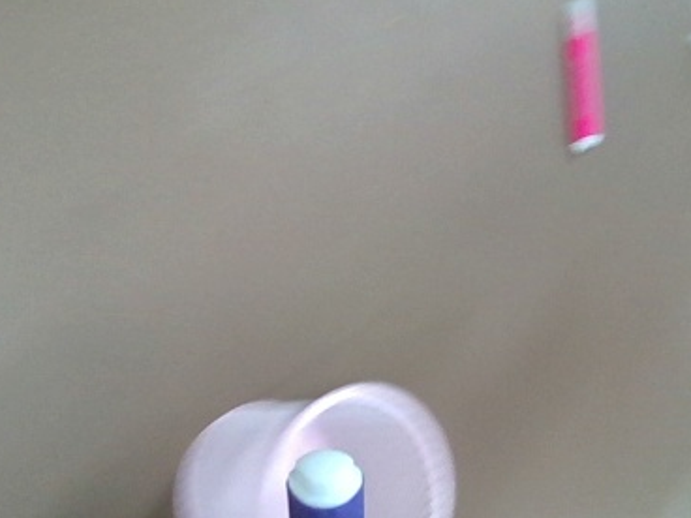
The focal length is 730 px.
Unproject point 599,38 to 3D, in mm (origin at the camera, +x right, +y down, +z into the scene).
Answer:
(222, -191, 635)

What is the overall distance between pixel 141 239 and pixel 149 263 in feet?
0.042

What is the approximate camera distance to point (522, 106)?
558 mm

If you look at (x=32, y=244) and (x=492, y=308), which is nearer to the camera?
(x=32, y=244)

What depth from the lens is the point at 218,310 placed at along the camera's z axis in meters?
0.382

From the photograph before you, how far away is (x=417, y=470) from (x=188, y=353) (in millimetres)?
128

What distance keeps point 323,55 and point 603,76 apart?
0.956ft

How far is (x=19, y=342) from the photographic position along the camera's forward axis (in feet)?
1.066

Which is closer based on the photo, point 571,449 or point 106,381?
point 106,381

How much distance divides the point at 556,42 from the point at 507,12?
5.6cm

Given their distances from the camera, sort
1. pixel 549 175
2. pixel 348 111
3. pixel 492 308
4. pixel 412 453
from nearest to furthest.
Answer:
pixel 412 453
pixel 348 111
pixel 492 308
pixel 549 175

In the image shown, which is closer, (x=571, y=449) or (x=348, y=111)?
(x=348, y=111)

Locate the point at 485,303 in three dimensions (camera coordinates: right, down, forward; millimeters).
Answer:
(95, 30, 491)

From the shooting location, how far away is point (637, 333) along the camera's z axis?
1.904 feet

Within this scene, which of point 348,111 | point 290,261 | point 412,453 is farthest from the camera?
point 348,111

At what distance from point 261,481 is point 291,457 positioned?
0.021m

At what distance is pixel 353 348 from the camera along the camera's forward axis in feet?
1.390

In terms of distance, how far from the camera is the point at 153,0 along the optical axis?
0.401m

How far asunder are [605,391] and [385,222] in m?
0.230

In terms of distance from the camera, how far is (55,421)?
326mm

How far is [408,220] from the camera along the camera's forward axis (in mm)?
468

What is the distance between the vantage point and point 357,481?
0.473ft

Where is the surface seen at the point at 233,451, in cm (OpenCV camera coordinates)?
(-5.5, 9.5, 35.5)
